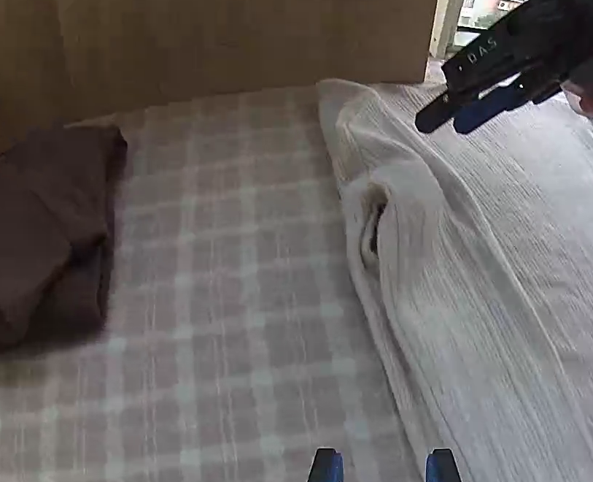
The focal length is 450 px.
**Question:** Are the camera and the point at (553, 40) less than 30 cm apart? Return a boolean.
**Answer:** True

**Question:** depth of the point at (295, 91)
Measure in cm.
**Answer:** 42.1

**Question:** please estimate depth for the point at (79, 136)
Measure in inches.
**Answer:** 12.5

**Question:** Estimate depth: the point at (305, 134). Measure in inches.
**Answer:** 14.8

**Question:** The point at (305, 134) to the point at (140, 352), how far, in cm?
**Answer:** 22.2

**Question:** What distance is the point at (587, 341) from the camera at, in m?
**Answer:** 0.241

